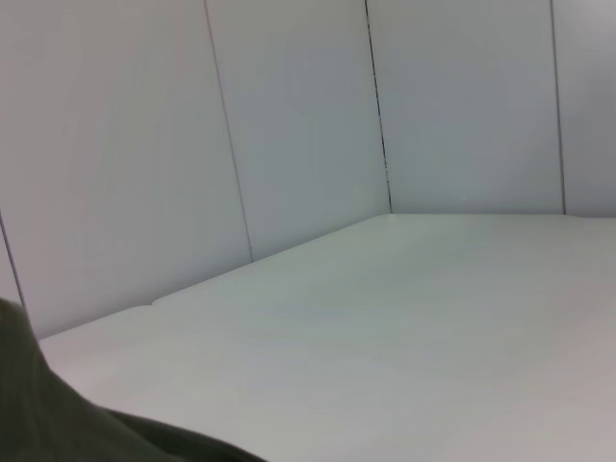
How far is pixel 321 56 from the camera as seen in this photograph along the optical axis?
3.785 feet

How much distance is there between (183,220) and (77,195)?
174 mm

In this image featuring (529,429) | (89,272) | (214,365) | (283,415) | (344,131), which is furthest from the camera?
(344,131)

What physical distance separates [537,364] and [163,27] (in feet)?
2.447

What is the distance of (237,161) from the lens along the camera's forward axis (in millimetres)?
1030

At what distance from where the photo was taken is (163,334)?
0.727m

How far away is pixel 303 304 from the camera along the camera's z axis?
0.750 meters

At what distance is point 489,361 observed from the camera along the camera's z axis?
504mm

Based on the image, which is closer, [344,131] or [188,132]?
[188,132]

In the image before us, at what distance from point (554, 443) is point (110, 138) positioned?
732mm

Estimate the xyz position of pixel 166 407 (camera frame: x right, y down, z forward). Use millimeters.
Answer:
(-131, 156, 523)

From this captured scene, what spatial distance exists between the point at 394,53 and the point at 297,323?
72.4cm

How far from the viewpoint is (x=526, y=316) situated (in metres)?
0.590

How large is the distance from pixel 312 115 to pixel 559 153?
45.4cm

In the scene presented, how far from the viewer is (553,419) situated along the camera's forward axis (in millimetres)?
401

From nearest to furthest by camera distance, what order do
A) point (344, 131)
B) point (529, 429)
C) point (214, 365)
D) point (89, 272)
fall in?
point (529, 429)
point (214, 365)
point (89, 272)
point (344, 131)

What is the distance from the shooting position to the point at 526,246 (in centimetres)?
84.7

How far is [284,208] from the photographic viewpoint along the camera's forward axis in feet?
3.630

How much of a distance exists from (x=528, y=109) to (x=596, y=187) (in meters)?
0.172

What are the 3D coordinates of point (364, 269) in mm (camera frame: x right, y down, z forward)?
(75, 56, 866)

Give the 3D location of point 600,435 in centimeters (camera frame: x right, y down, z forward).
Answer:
(18.2, 12.9, 37.3)

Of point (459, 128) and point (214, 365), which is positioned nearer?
point (214, 365)

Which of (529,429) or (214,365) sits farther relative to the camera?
(214,365)
